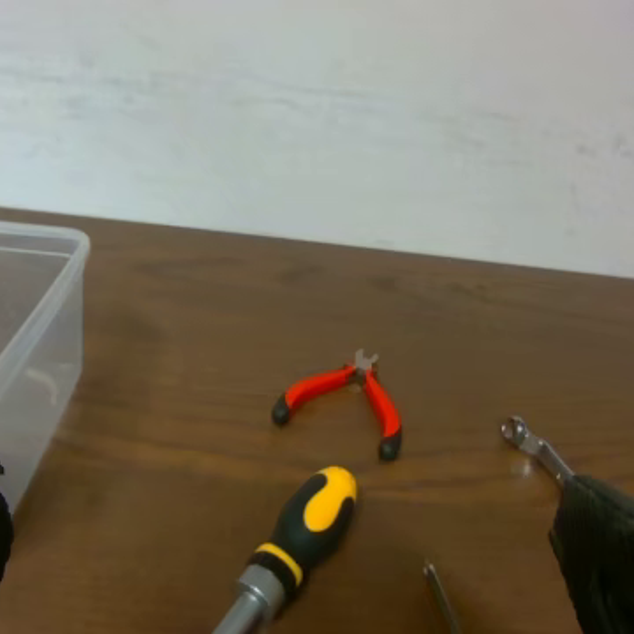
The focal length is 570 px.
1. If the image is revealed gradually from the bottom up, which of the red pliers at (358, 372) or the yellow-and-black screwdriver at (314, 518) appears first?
The yellow-and-black screwdriver.
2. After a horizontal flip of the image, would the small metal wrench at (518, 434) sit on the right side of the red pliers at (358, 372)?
No.
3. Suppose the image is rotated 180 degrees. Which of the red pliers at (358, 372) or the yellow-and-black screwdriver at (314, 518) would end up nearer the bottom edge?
The red pliers.
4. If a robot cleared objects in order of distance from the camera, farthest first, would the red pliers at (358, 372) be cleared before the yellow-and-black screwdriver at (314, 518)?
Yes.
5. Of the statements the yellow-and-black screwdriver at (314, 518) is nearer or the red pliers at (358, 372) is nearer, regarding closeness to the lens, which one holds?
The yellow-and-black screwdriver is nearer.
